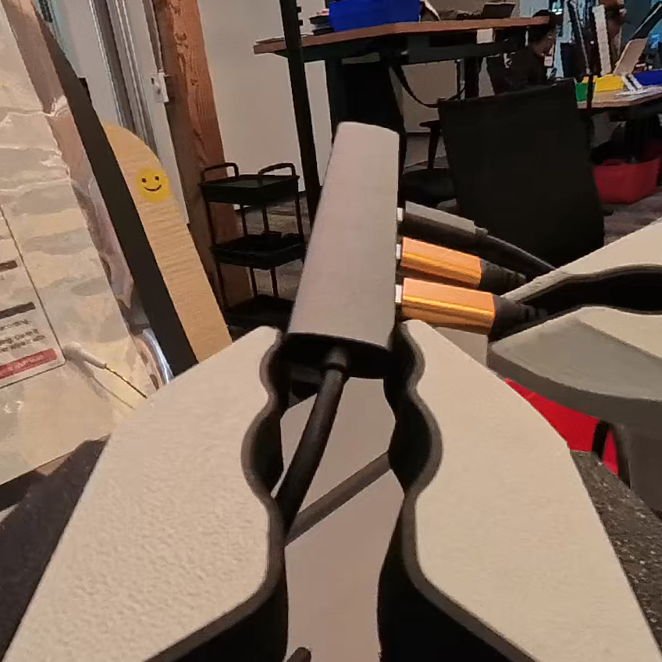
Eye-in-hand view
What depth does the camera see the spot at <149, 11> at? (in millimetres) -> around 2932 millimetres
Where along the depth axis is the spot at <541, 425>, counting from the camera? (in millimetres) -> around 97 millimetres
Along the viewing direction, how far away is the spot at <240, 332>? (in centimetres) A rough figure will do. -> around 299 centimetres
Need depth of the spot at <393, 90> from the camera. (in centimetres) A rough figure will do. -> around 322 centimetres
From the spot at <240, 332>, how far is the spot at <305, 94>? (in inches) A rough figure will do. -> around 50 inches
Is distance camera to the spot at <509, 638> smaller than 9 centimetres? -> yes
